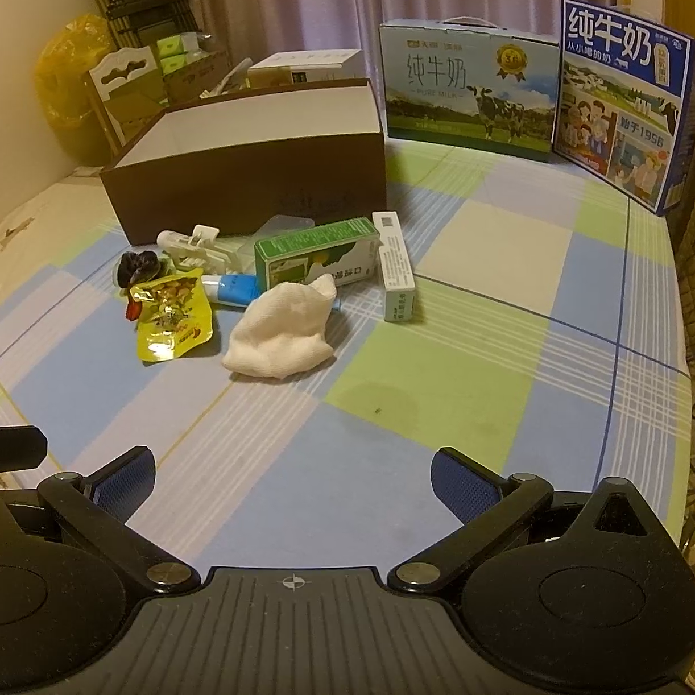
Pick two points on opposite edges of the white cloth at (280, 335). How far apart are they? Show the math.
Physical size ≈ 7.2 cm
Edge pixels: (271, 288), (289, 376)
Apparent size = √((289 - 271)² + (376 - 288)²) = 90 px
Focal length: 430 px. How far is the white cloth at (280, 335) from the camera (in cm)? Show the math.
Depth = focal length · physical size / apparent size = 430 · 7.2 / 90 = 34.4 cm
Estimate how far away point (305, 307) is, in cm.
34.0
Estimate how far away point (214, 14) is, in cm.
156.0
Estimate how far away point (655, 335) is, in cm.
30.9
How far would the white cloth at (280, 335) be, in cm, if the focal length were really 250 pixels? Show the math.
Depth = focal length · physical size / apparent size = 250 · 7.2 / 90 = 20.0 cm
